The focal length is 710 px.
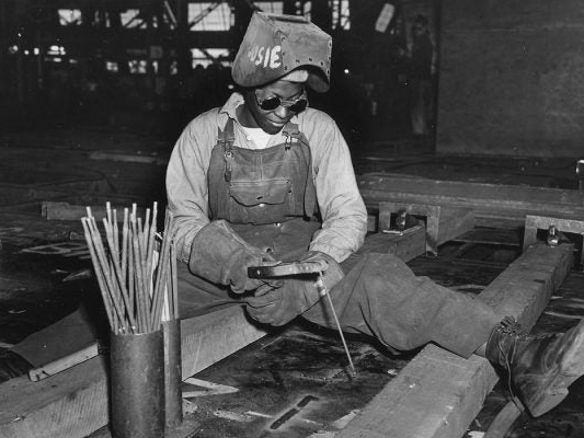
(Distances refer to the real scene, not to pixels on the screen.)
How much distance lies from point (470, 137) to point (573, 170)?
2.58 meters

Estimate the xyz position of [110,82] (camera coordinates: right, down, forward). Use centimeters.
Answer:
(-519, -389, 2034)

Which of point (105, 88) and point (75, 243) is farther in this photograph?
point (105, 88)

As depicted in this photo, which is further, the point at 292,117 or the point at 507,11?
the point at 507,11

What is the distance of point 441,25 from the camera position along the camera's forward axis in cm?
1289

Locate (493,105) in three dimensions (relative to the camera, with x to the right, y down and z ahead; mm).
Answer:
(3502, -1970, 12439)

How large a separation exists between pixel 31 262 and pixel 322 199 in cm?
262

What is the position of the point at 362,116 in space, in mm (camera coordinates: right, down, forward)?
(1668, -2437, 17012)

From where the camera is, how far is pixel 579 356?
7.60 feet

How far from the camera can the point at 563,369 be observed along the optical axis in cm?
234

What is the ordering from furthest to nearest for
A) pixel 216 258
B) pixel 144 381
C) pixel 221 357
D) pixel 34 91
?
1. pixel 34 91
2. pixel 221 357
3. pixel 216 258
4. pixel 144 381

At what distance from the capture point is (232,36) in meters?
19.2

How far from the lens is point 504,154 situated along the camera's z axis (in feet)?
40.8

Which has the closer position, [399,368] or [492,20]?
[399,368]

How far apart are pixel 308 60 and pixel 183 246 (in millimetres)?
900

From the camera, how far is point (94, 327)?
9.20 feet

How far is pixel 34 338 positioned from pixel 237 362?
34.5 inches

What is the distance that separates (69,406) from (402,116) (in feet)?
51.4

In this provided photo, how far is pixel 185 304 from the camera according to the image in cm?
281

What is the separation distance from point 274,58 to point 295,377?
1303 millimetres

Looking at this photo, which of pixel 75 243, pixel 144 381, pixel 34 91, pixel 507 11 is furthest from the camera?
pixel 34 91

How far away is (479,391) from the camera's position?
100 inches

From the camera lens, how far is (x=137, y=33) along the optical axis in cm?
2011
